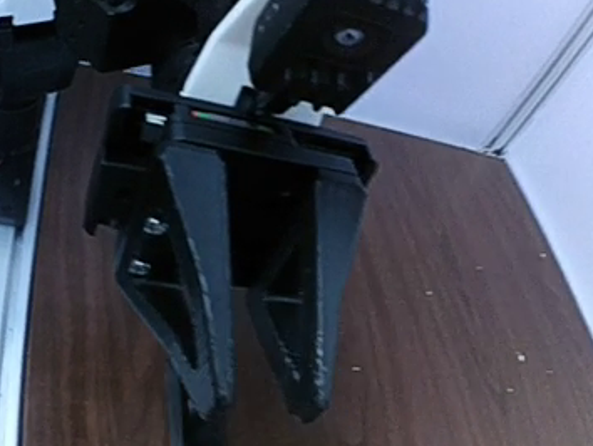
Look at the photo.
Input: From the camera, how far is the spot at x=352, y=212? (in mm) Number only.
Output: 187
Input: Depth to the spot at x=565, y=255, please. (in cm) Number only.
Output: 80.9
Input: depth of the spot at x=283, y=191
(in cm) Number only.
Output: 19.5
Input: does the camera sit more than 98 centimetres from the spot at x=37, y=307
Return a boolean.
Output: false
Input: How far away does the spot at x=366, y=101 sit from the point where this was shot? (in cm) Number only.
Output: 84.1
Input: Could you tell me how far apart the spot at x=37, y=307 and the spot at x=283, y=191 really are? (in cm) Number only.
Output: 30.2
